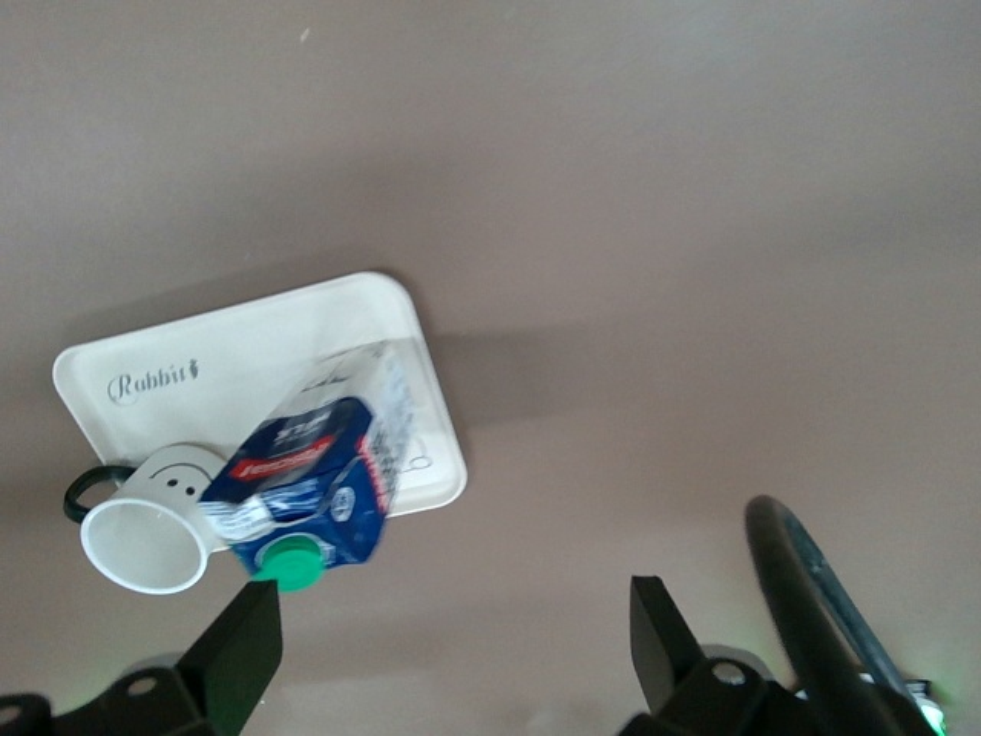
(1) How far does the arm still need to advance before the fingertips are even with the green cap?
Solution: 5.0 inches
(2) How much further along its pointing direction must the tool tip go to reach the level of the cup?
Solution: 12.7 inches
(3) Is the cup right of the gripper or left of it?
Solution: left
(4) Is the green cap positioned to the left or right of the gripper in this frame?
Solution: left
